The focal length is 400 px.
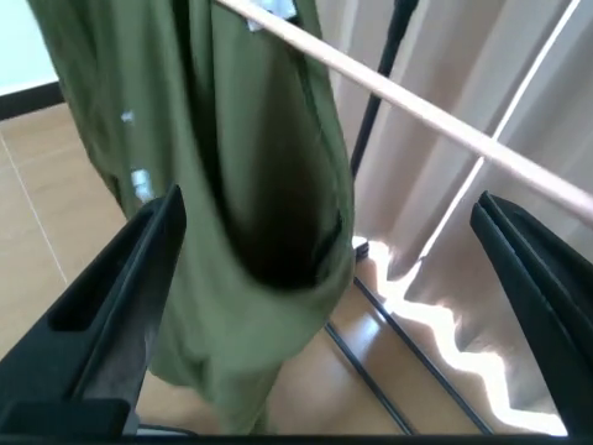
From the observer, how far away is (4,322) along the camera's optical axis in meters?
1.046

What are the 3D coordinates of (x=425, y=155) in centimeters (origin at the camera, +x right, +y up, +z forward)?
(26.2, 13.5, 80.9)

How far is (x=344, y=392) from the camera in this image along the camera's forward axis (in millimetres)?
953

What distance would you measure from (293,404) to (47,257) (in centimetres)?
81.2

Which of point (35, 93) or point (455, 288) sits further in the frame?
point (35, 93)

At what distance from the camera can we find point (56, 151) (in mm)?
1410

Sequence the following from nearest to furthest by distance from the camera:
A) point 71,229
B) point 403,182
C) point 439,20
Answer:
point 439,20 → point 403,182 → point 71,229

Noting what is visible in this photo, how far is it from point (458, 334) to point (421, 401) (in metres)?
0.199

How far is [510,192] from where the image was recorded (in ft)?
2.330

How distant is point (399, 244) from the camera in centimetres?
103.1

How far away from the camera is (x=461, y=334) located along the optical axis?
1018mm

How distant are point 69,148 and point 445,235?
127.7 centimetres

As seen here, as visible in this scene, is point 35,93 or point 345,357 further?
point 35,93

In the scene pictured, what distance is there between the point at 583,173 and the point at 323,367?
688mm

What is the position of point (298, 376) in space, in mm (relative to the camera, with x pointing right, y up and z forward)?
(6, -374, 973)

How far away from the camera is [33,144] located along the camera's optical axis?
1.426 metres

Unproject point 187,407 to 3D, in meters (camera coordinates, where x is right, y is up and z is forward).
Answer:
(-0.255, -0.434, 0.940)

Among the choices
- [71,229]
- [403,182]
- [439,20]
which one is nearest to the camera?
[439,20]

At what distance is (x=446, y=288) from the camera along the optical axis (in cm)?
97.8

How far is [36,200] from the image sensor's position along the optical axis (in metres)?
1.279

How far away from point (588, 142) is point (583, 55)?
0.127 m

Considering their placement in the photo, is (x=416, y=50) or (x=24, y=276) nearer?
(x=416, y=50)

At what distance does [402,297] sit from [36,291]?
0.998 m
